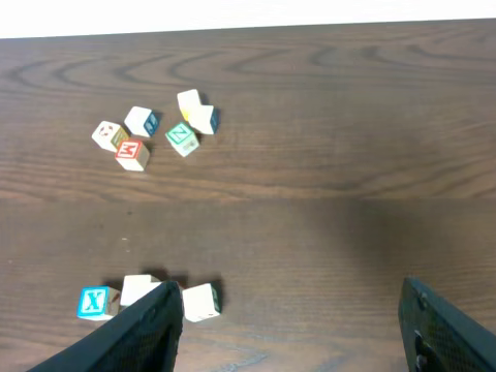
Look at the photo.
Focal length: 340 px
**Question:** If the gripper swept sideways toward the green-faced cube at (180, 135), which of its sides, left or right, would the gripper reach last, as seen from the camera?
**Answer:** left

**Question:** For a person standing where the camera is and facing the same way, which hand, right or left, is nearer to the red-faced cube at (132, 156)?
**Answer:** left

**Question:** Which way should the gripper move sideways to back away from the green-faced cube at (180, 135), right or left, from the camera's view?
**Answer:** right

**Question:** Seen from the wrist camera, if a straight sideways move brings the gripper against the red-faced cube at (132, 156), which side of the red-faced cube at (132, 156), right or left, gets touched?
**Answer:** right

